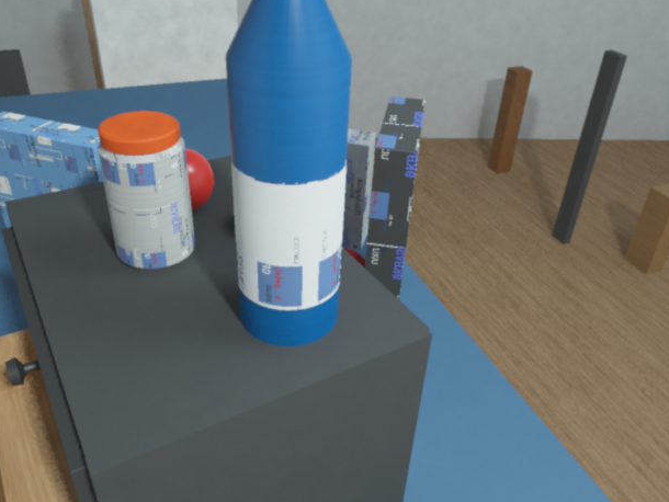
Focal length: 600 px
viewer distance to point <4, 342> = 74.1cm
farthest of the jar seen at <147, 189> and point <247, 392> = the jar seen at <147, 189>
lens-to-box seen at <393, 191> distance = 77.8cm
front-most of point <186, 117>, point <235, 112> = point <235, 112>
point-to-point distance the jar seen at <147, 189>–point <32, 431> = 38.8cm
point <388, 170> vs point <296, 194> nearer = point <296, 194>
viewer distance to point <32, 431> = 73.0cm
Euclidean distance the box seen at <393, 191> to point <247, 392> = 39.0cm
